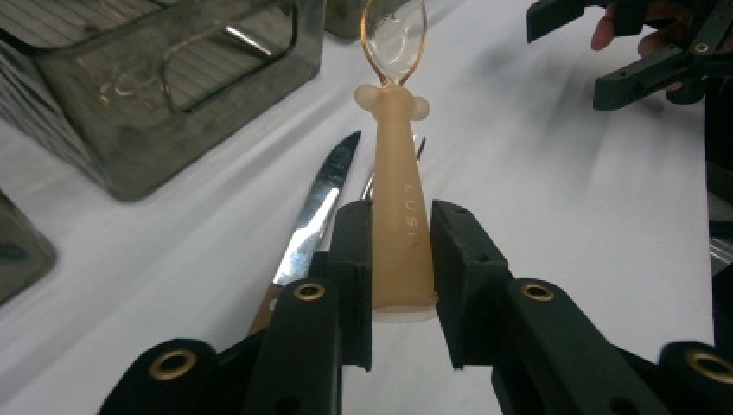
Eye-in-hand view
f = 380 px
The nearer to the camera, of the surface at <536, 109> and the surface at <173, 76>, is the surface at <173, 76>.
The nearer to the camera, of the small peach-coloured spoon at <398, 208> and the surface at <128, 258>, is the small peach-coloured spoon at <398, 208>.
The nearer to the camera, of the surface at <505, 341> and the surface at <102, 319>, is the surface at <505, 341>.
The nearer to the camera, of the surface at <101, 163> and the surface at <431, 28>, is the surface at <101, 163>.
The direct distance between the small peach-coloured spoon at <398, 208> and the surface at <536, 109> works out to 0.21 metres.
